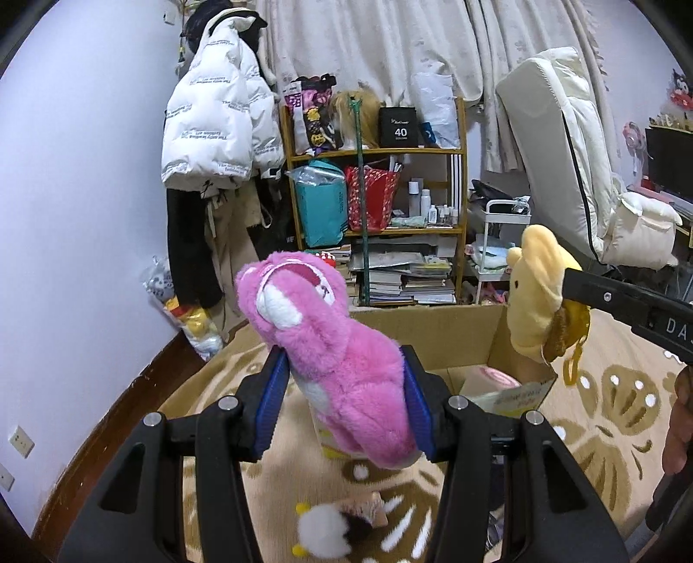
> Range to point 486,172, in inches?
43.4 in
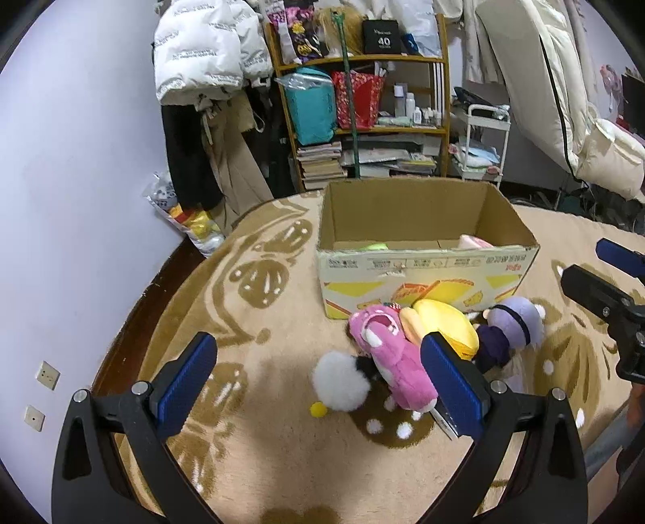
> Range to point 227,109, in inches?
32.4 in
